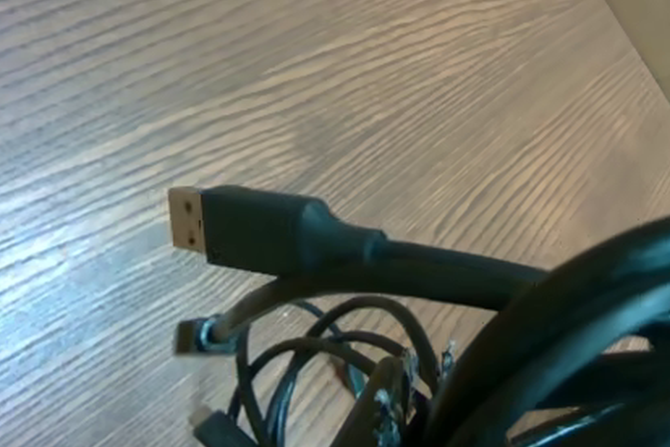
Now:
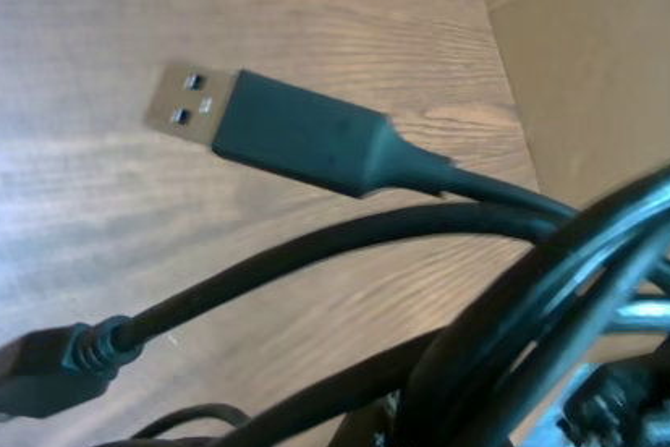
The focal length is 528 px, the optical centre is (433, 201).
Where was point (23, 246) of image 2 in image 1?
[96, 265]
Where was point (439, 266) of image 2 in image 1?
[539, 151]
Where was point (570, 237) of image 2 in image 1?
on the gripper
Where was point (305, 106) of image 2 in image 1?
moved
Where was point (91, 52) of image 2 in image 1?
[83, 37]
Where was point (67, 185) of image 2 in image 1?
[115, 188]
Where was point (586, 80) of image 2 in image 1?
out of view
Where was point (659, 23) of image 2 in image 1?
out of view
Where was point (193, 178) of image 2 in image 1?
[243, 140]
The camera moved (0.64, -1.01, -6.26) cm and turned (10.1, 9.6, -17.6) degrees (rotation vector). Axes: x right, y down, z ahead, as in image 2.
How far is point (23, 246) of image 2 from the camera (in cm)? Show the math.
Match in image 1: (96, 265)
Lens distortion: small
Without the rotation = (96, 265) rotated by (-10.1, -9.6, 17.6) degrees = (-73, 238)
Shift in x = -73 - 23 = -96 px
Pixels from centre = -73 - 433 = -506 px
Depth = (focal length * move right - pixels from centre * move ahead) / shift = (528 * 0.64 - (-506) * (-6.26)) / (-96) = (337.92 - 3167.56) / (-96) = -2829.64 / (-96) = 29.5 cm
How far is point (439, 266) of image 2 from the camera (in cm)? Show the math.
Match in image 1: (539, 151)
Lens distortion: small
Without the rotation = (539, 151) rotated by (-10.1, -9.6, 17.6) degrees = (446, 264)
Shift in x = 446 - 439 = 7 px, too small to triangulate
Depth: about 59.6 cm
